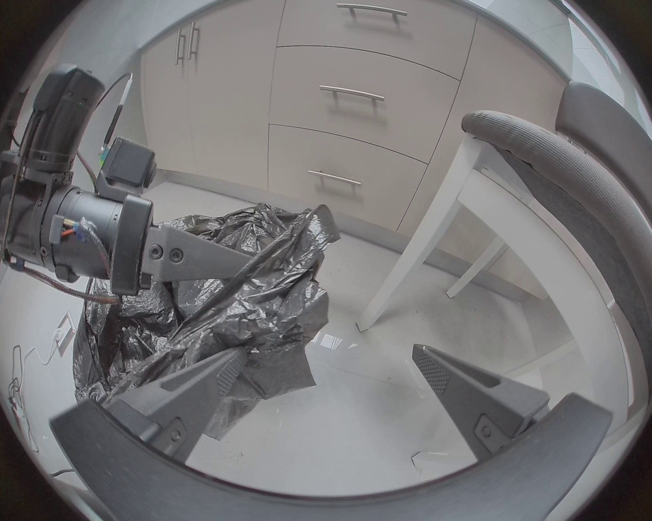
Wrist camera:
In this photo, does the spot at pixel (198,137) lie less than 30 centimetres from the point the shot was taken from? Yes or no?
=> no
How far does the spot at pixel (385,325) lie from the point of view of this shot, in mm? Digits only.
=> 429
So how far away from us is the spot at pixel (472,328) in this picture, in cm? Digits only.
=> 45.4
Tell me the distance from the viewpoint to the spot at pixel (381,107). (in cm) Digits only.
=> 31.9
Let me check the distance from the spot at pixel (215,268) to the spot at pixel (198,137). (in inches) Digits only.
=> 29.1
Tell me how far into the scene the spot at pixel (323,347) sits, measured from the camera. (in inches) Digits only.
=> 14.4
